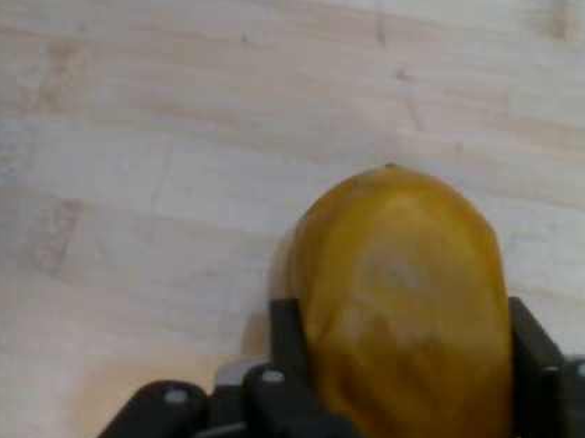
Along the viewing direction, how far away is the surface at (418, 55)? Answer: Approx. 27 cm.
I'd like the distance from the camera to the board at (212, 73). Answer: Approx. 27 cm.
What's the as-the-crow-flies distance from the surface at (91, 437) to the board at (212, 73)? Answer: Approx. 12 cm.
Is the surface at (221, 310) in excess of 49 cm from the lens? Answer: No.
